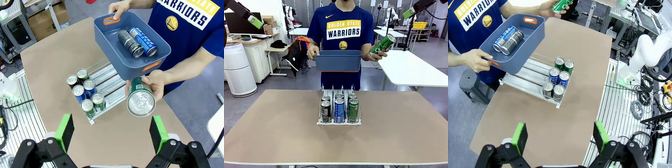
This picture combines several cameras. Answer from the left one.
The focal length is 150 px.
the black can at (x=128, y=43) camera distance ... 53 cm
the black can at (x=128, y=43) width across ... 5 cm
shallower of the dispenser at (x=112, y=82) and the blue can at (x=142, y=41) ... the blue can
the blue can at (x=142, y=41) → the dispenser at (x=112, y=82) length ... 31 cm
